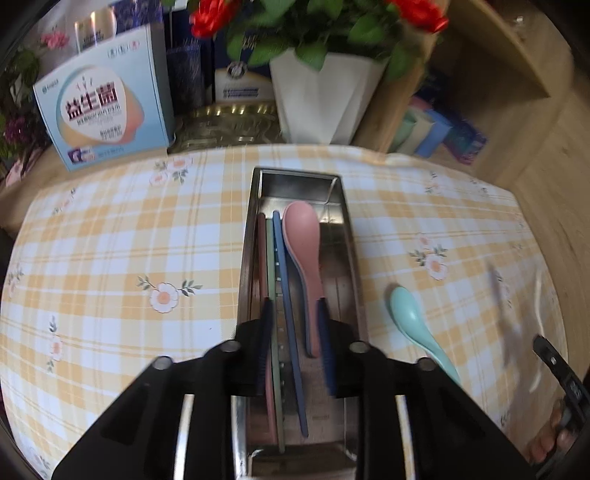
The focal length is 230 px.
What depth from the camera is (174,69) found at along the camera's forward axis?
0.300 metres

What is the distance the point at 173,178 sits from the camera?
26.4 centimetres

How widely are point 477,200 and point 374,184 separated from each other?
0.928 feet

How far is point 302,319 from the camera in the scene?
19.3 centimetres

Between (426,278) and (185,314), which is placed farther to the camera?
(426,278)

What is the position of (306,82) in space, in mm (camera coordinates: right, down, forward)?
(16, -201, 227)

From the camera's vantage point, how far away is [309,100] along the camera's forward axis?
0.256 metres

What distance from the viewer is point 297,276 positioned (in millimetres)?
213

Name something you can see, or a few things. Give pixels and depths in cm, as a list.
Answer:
- pink spoon (304,251): 20.3 cm
- long steel tray (349,236): 20.1 cm
- checked tabletop (111,240): 20.4 cm
- blue stick (286,281): 20.7 cm

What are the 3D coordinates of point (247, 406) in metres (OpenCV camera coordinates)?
(-0.032, 0.111, 0.126)

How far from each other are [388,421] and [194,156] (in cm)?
34.8

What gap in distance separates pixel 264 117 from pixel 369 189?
0.277m

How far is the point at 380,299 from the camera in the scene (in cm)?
21.6

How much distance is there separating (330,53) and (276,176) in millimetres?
161

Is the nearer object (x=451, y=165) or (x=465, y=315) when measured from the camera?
(x=465, y=315)

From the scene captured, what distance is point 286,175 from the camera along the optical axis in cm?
23.7

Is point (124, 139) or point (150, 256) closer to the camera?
point (150, 256)

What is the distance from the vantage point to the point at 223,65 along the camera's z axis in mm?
366
